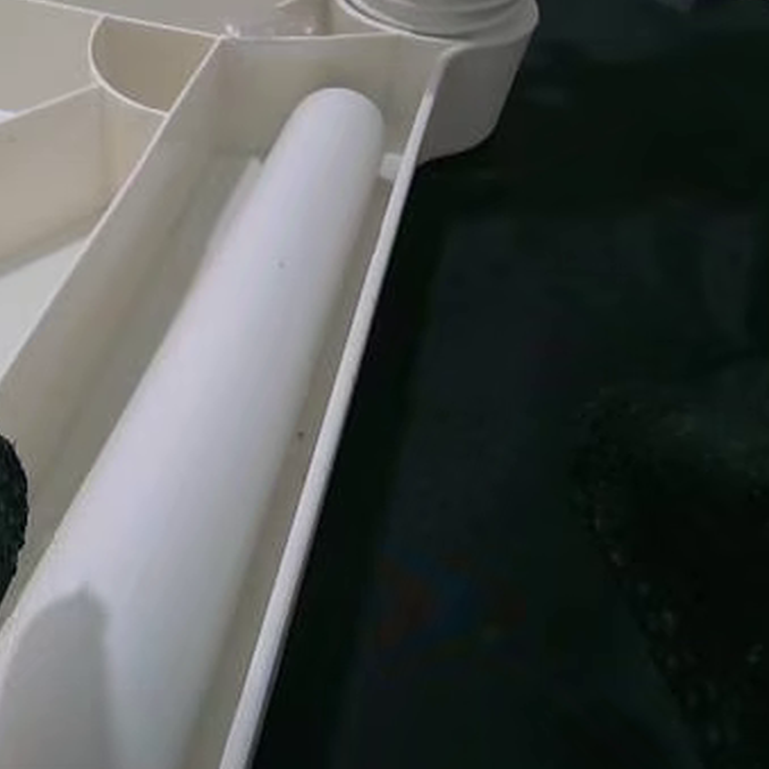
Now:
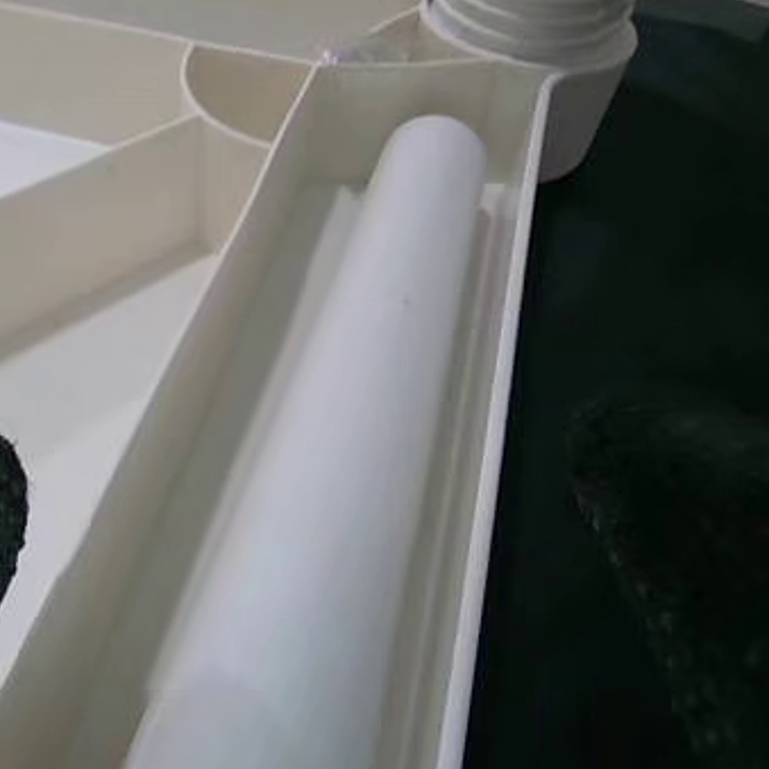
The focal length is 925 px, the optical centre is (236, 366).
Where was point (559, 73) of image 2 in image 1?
[455, 49]
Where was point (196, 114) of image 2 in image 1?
[97, 84]
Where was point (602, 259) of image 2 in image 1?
[503, 229]
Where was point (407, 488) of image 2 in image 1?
[262, 439]
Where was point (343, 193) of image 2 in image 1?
[252, 163]
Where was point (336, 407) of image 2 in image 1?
[202, 363]
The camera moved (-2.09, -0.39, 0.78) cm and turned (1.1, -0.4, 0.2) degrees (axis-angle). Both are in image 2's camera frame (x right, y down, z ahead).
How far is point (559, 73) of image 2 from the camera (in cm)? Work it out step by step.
In image 1: (455, 49)
Lens distortion: small
With the camera's turn undone = (455, 49) rotated by (-1.1, 0.4, -0.2) degrees = (459, 67)
Parallax in x = 459 − 559 = -100 px
Pixels from centre = 459 − 236 = 223 px
Depth = (focal length × move right − pixels from centre × move ahead) ÷ parallax = (925 × (-2.09) − 223 × 0.78) ÷ (-100) = (-1933.25 − 173.94) ÷ (-100) = -2107.19 ÷ (-100) = 21.1 cm
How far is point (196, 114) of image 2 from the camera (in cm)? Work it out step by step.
In image 1: (97, 84)
Lens distortion: small
With the camera's turn undone = (97, 84) rotated by (-1.1, 0.4, -0.2) degrees = (103, 104)
Parallax in x = 103 − 196 = -93 px
Pixels from centre = 103 − 236 = -133 px
Depth = (focal length × move right − pixels from centre × move ahead) ÷ parallax = (925 × (-2.09) − (-133) × 0.78) ÷ (-93) = (-1933.25 − (-103.74)) ÷ (-93) = -1829.51 ÷ (-93) = 19.7 cm
